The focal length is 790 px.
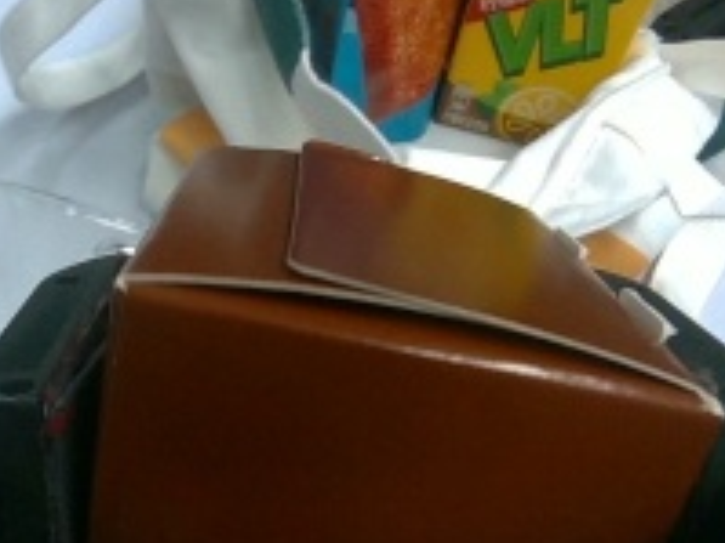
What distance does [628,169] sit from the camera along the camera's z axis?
256 mm

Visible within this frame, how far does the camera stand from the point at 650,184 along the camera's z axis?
0.26 m

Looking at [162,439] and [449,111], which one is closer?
[162,439]

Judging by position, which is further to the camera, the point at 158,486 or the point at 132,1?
the point at 132,1

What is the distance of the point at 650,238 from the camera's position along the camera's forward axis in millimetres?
312

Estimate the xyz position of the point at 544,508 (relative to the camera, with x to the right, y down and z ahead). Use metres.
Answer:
(0.017, 0.022, 0.077)

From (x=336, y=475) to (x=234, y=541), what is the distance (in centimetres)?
1.3

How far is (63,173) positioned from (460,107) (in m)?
0.17

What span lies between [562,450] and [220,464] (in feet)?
0.10

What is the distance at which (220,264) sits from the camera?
2.98 inches

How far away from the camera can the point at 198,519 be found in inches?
2.96

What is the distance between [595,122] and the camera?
0.27m

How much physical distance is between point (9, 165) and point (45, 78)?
40mm

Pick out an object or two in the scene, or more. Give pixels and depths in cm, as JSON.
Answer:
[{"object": "box", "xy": [384, 461], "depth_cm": 7.4}]

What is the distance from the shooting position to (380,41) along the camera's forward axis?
29.0 centimetres

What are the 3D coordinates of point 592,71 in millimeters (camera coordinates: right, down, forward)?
(89, -79, 328)

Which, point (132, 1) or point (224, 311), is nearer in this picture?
point (224, 311)

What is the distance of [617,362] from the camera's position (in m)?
0.08
